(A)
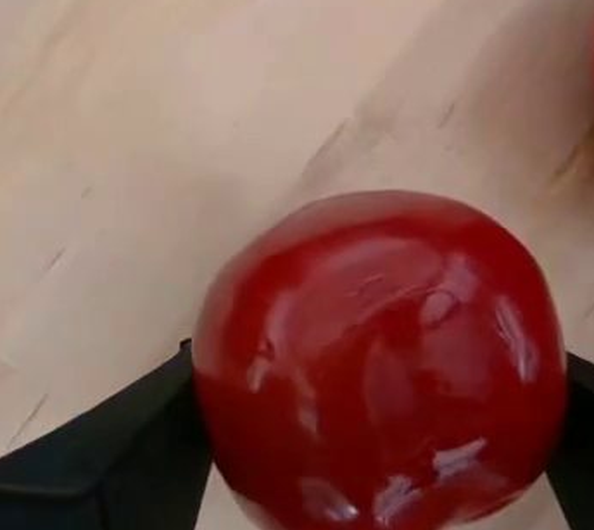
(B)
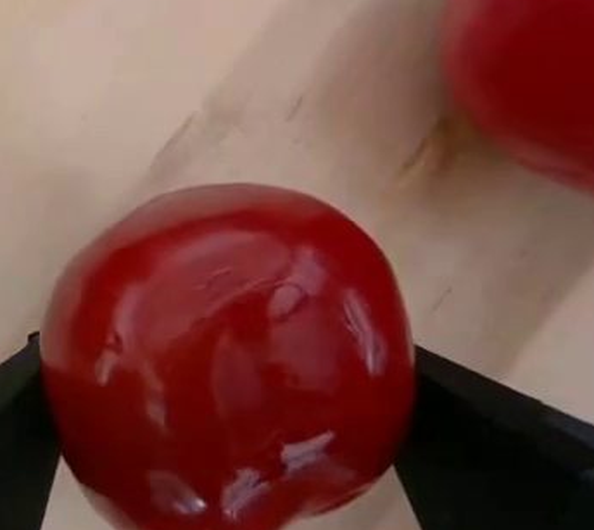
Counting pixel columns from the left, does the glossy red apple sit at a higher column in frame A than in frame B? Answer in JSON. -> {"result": "yes"}
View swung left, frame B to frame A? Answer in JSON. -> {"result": "yes"}
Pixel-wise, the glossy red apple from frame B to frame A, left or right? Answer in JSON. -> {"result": "right"}
